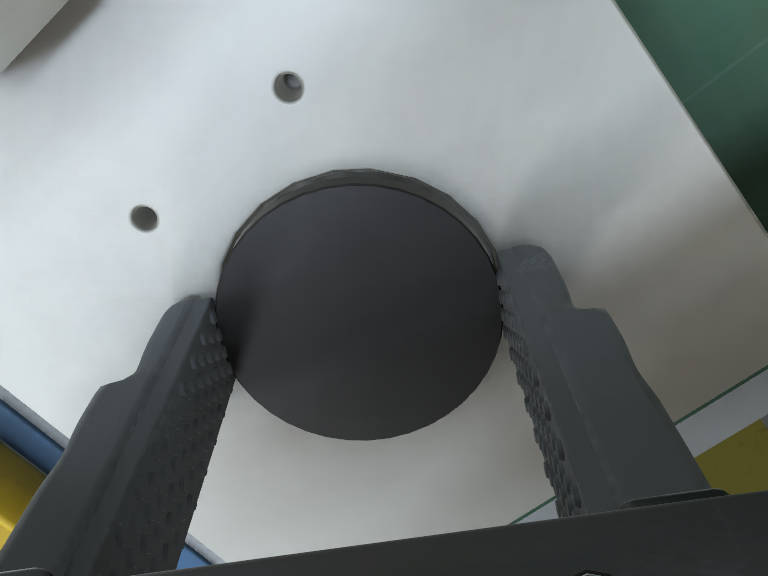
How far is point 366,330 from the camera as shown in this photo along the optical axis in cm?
14.9

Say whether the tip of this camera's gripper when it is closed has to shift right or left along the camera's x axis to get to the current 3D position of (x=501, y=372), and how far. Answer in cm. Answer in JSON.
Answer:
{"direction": "right", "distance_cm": 3.1}

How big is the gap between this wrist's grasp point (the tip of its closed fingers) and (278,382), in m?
0.023

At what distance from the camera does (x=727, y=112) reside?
15.8cm

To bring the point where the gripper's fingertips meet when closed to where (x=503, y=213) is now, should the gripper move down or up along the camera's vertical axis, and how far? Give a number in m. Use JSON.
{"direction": "up", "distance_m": 0.020}

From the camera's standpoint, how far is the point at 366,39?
130mm

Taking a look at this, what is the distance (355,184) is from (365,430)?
57 mm

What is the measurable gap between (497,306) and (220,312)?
57 millimetres

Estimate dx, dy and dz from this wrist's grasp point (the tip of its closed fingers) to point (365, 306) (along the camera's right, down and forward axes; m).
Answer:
(0.001, -0.002, -0.006)

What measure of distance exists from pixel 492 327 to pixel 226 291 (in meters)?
0.055

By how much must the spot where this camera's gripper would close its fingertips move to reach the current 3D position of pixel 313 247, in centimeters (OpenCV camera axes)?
(-0.9, -1.3, -1.1)

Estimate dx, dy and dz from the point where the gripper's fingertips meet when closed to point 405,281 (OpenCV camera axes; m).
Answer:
(0.009, -0.007, -0.008)

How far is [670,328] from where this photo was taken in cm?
15.6

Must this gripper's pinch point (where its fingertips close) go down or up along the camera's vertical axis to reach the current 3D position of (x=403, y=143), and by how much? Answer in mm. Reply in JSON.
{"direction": "up", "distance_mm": 33}

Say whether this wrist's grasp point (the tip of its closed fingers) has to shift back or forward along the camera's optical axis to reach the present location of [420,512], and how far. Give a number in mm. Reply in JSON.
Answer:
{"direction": "forward", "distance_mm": 25}

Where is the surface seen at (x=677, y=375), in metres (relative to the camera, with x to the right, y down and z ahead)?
(0.066, 0.020, 0.161)

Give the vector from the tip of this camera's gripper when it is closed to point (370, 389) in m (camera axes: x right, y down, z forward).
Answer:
(0.002, 0.017, 0.003)

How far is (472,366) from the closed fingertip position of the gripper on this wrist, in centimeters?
2.6

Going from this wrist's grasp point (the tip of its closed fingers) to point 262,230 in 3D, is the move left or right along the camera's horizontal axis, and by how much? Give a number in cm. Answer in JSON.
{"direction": "left", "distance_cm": 1.9}

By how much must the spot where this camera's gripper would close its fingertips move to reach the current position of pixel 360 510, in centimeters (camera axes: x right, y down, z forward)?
(-0.1, 5.0, 2.4)
